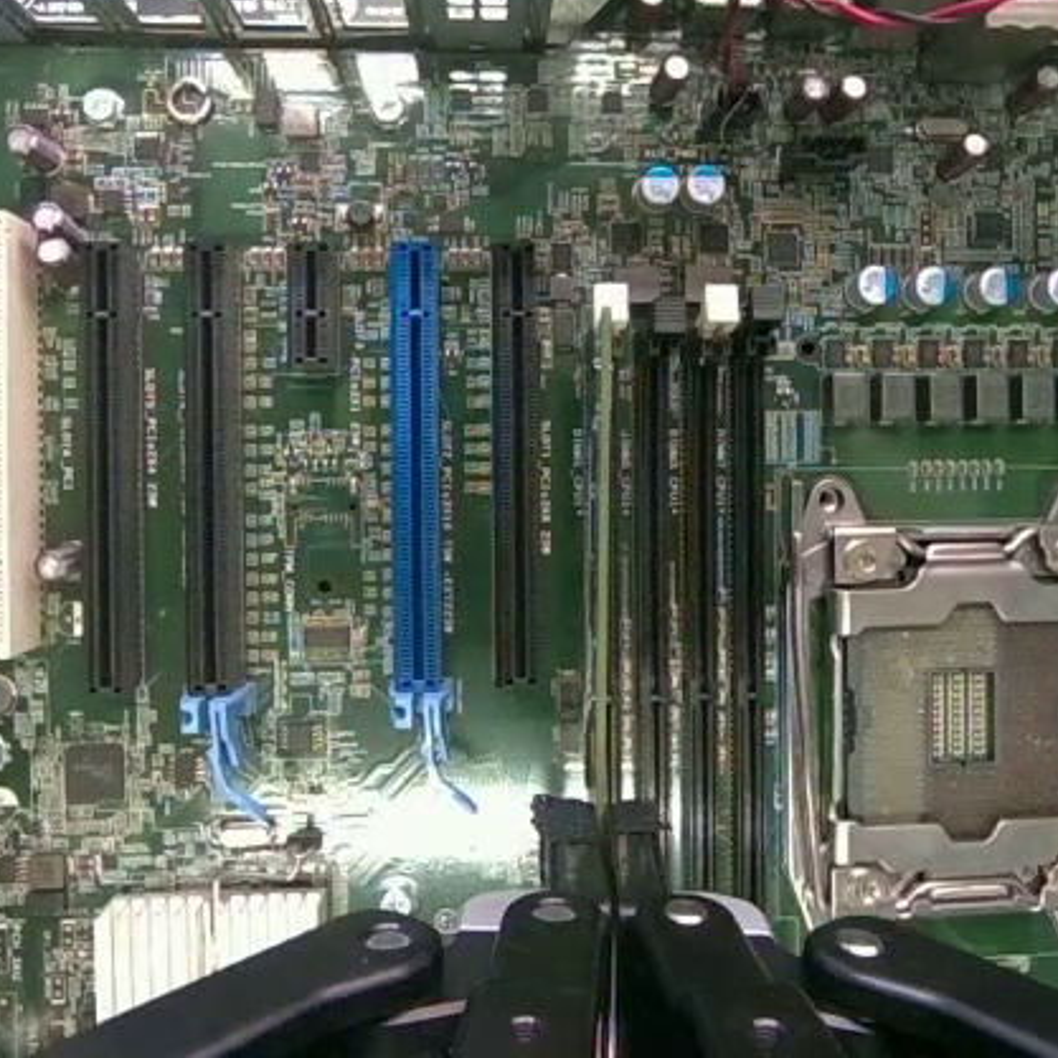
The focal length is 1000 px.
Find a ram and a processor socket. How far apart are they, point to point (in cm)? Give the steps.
Ram: pixel (602, 577), depth ≈ 20.9 cm
Processor socket: pixel (970, 716), depth ≈ 21.6 cm
Gap in the image plane ≈ 8.6 cm
Depth gap = 21.6 − 20.9 = 0.7 cm
Straight-line distance = √(gap in the image plane² + depth gap²) = √(8.6² + 0.7²) = 8.6 cm
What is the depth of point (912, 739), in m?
0.215
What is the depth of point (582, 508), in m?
0.213
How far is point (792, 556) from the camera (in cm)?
21.2
